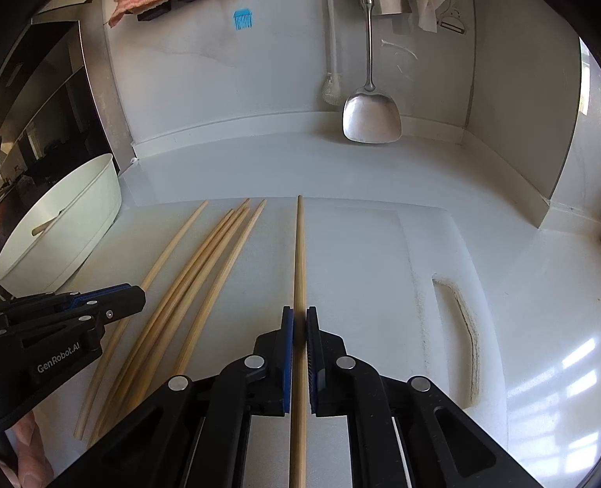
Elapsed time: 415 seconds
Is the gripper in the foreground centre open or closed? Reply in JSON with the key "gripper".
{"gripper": "closed"}
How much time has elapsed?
415 seconds have elapsed.
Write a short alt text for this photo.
A black gripper holds a wooden chopstick above a white cutting board with more chopsticks lying on it.
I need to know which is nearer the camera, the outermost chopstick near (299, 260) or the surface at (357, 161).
The outermost chopstick near (299, 260) is the nearer one.
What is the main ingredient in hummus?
Chickpeas
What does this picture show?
It shows a kitchen counter with a white board, several wooden sticks, a pale bowl on the left, a metal spatula hanging at the back, and a black gripper in front.
